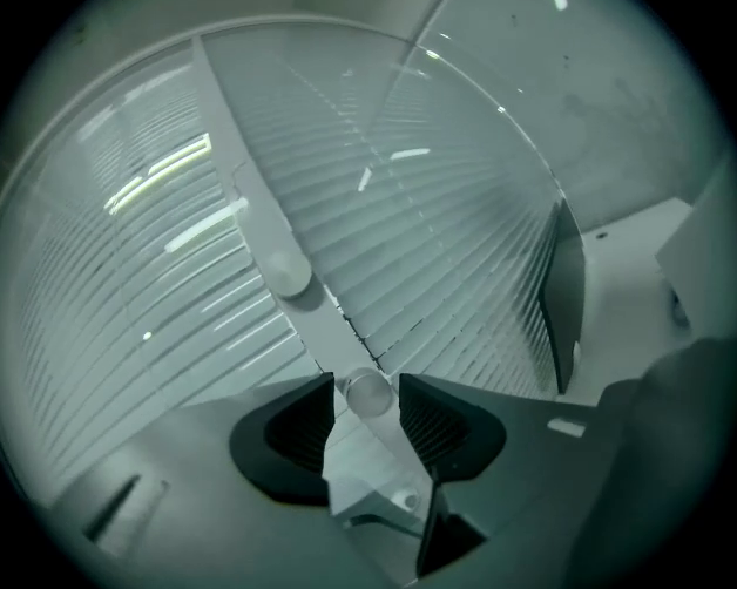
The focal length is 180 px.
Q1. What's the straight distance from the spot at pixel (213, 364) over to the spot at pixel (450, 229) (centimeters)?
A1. 28.7 cm

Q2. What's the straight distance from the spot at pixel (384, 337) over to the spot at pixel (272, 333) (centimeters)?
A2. 9.5 cm

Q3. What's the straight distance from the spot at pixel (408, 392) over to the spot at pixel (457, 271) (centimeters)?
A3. 16.4 cm

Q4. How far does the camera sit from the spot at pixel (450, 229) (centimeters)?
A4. 21.2 cm

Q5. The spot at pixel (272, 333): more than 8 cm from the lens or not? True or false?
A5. true

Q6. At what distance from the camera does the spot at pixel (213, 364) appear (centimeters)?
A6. 10.6 cm

